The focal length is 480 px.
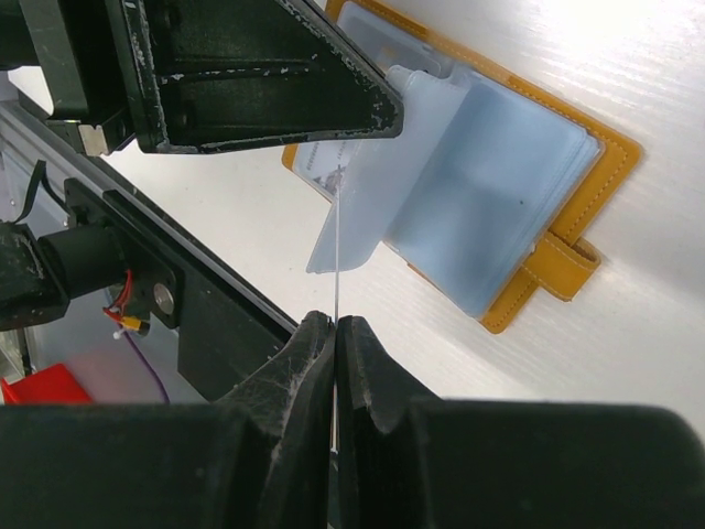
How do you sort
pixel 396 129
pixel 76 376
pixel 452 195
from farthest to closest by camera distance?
pixel 76 376, pixel 452 195, pixel 396 129

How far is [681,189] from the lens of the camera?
0.174 metres

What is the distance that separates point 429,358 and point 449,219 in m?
0.090

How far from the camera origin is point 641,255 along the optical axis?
189 millimetres

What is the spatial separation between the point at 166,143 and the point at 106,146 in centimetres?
2.0

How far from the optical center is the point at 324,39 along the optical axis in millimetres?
148

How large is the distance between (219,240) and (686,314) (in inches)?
11.65

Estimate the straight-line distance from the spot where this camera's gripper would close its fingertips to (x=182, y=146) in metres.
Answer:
0.075

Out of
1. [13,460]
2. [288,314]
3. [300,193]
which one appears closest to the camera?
[13,460]

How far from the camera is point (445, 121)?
189 mm

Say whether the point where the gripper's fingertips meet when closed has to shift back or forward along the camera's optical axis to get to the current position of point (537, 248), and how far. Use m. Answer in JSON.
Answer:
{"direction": "forward", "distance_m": 0.054}

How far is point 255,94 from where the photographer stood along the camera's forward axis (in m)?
0.154

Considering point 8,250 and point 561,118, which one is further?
point 8,250

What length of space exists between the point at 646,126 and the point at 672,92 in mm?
13

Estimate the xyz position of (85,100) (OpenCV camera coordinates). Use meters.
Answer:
(-0.075, -0.046, 0.131)

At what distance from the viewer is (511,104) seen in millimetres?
189

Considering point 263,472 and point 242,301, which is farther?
point 242,301

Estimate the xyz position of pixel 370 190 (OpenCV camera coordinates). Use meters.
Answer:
(0.008, -0.031, 0.197)

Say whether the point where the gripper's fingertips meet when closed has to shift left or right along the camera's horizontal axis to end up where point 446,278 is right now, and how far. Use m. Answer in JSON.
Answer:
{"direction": "right", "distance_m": 0.051}

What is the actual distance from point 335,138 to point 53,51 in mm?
86

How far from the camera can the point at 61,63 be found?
0.126m

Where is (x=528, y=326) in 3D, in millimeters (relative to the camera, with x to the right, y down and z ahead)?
(84, 30, 228)

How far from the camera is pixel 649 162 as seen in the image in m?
0.177

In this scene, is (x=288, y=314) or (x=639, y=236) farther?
(x=288, y=314)

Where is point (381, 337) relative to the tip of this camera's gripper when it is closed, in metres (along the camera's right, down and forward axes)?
(0.023, 0.027, 0.141)

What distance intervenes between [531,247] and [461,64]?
0.276 ft

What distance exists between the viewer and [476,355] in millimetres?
251
